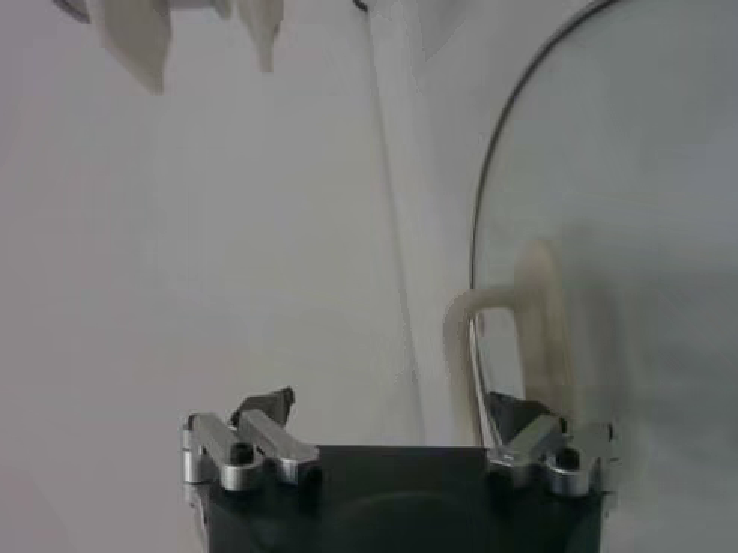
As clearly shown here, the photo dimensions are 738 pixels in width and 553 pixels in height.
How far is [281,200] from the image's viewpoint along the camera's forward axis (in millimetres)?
554

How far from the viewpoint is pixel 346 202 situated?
1.847 feet

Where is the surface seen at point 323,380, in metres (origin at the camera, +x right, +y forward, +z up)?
(-0.051, 0.555, -0.117)

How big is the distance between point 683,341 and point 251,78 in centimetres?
51.3

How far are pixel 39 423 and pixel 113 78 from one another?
377 millimetres

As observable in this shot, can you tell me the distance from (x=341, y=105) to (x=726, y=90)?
46.3 centimetres

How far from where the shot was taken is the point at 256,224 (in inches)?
21.67

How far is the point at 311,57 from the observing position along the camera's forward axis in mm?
561

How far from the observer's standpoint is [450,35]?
327 mm

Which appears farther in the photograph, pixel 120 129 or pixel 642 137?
pixel 120 129

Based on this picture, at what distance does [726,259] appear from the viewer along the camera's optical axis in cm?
15.4

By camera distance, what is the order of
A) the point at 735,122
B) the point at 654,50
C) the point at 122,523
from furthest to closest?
the point at 122,523, the point at 654,50, the point at 735,122

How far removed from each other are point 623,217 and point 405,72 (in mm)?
301

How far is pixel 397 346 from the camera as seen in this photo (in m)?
0.565

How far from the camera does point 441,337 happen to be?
0.459 meters

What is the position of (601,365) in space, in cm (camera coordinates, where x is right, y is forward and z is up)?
(10.7, 22.5, -4.1)

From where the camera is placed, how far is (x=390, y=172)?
1.796 feet

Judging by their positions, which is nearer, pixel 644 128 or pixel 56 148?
pixel 644 128

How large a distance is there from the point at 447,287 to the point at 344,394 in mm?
205

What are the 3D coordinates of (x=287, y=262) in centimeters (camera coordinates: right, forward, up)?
(-9.1, 55.3, 1.6)

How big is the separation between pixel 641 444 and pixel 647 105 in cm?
13.6

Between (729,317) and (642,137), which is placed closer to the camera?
(729,317)

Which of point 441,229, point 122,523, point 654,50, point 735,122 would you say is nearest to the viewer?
point 735,122
